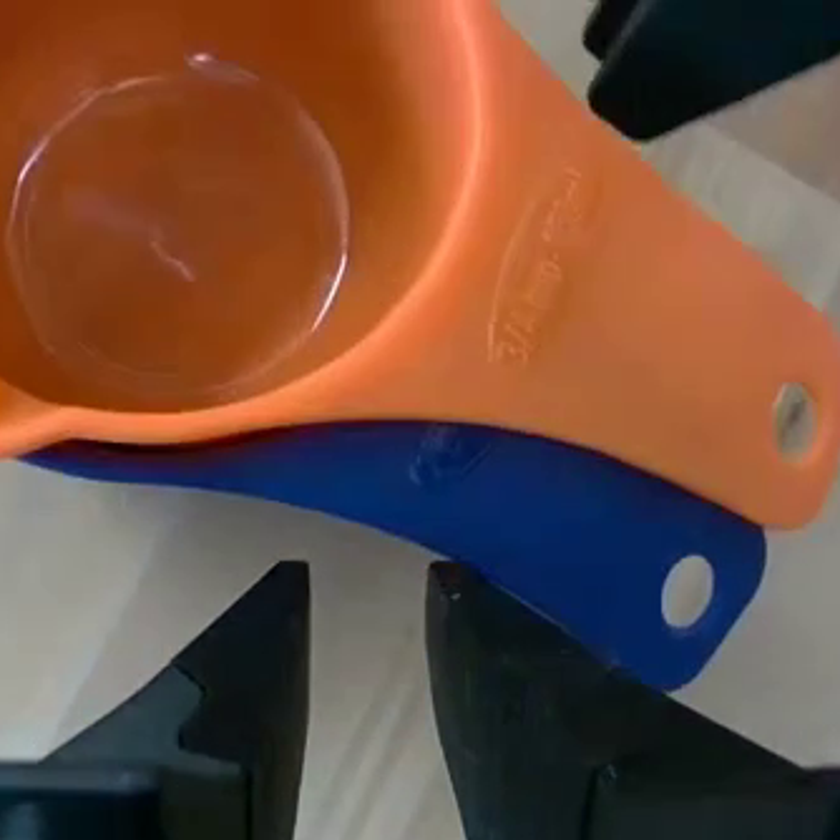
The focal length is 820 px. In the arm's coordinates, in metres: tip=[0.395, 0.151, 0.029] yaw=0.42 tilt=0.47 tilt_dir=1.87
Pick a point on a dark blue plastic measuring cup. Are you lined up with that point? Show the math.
Dark blue plastic measuring cup: pixel (501, 506)
Going straight down, the gripper lands at: (348, 591)
Gap right in the image ≈ 0.012 m
Gap up in the image ≈ 0.012 m
Image right, in the arm's axes = (cos(yaw), sin(yaw)) = (cos(0.42), sin(0.42)) = (0.913, 0.408)
Image up, in the arm's axes = (-sin(yaw), cos(yaw)) = (-0.408, 0.913)
Move = gap right · image right + gap up · image up = 0.012 · (0.913, 0.408) + 0.012 · (-0.408, 0.913) = (0.006, 0.016) m
Target = tip + move = (0.395, 0.151) + (0.006, 0.016) = (0.401, 0.167) m
Length of the move = √(0.006² + 0.016²) = 0.017 m
Lined up (within 0.02 m)? 0.017 < 0.02, so yes
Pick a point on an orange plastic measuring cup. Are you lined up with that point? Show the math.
Orange plastic measuring cup: pixel (227, 240)
Going straight down, the gripper lands at: (348, 591)
Gap right in the image ≈ -0.022 m
Gap up in the image ≈ 0.057 m
Image right, in the arm's axes = (cos(yaw), sin(yaw)) = (cos(0.42), sin(0.42)) = (0.913, 0.408)
Image up, in the arm's axes = (-sin(yaw), cos(yaw)) = (-0.408, 0.913)
Move = gap right · image right + gap up · image up = -0.022 · (0.913, 0.408) + 0.057 · (-0.408, 0.913) = (-0.043, 0.043) m
Target = tip + move = (0.395, 0.151) + (-0.043, 0.043) = (0.352, 0.194) m
Length of the move = √((-0.043)² + 0.043²) = 0.061 m
Lined up (within 0.02 m)? 0.061 ≥ 0.02, so no
